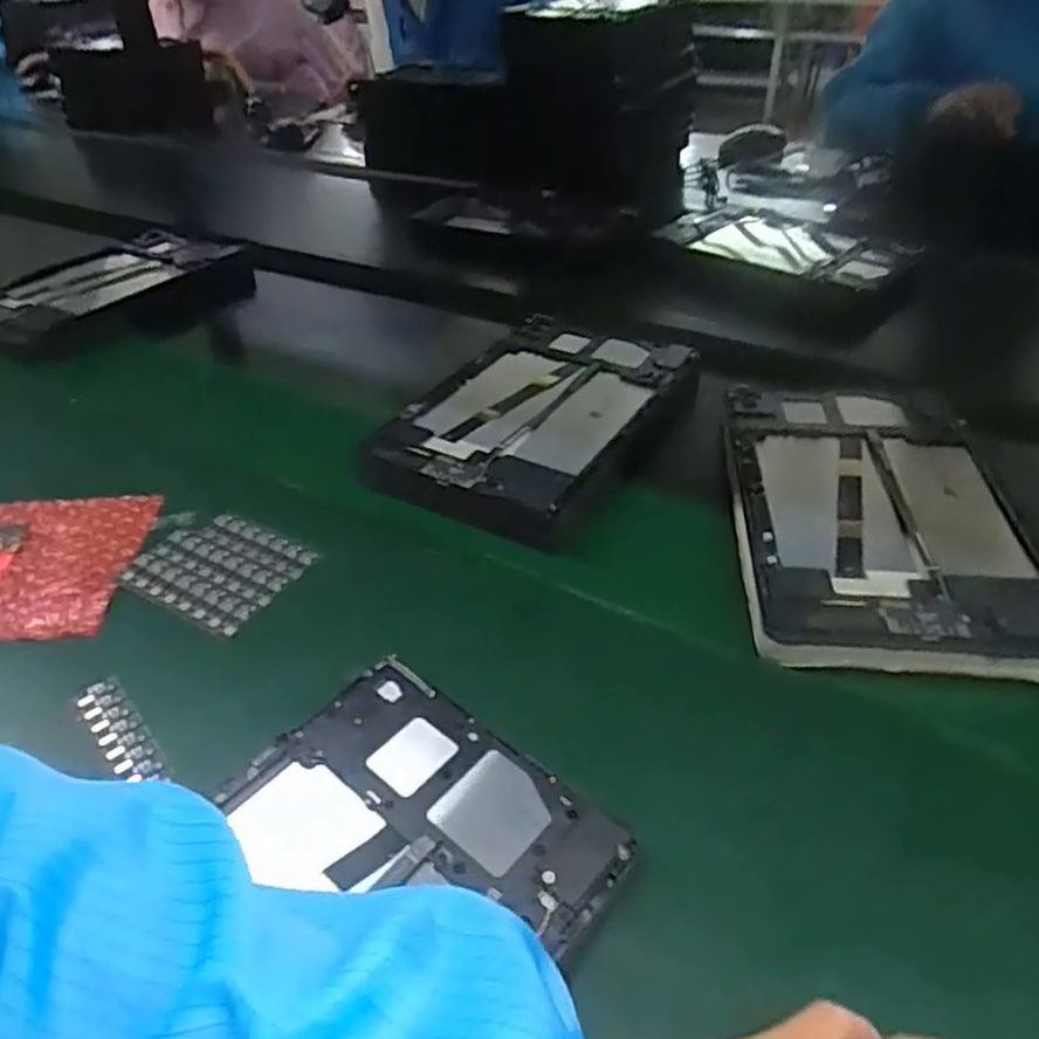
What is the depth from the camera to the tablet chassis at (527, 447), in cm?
56.5
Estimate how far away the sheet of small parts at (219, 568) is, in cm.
46.0
